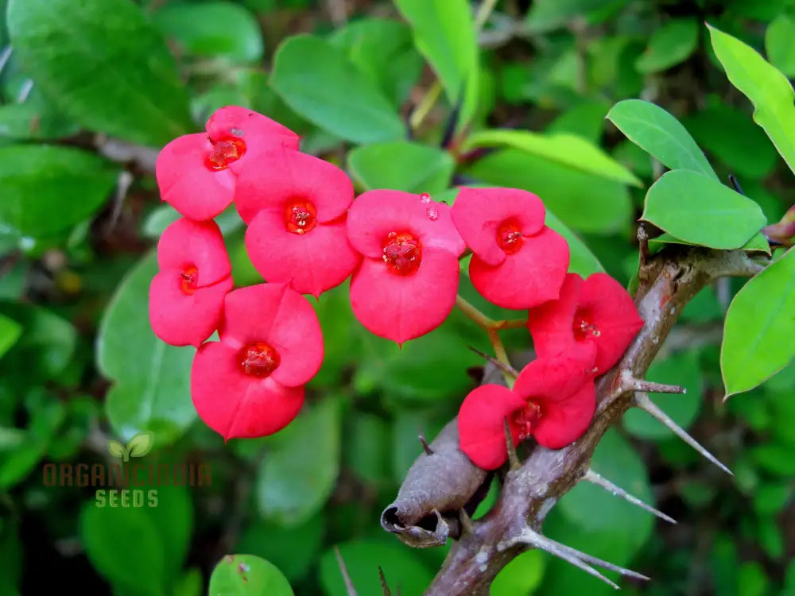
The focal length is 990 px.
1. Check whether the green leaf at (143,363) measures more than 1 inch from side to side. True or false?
false
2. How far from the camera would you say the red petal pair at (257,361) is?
about 4.1 inches
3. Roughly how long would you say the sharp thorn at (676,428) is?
about 0.5 inches
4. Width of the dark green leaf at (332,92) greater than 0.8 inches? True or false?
false
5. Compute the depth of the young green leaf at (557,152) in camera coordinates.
about 5.2 inches
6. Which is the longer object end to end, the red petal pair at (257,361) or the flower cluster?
the flower cluster
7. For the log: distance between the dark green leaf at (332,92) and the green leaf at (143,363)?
about 1.9 inches
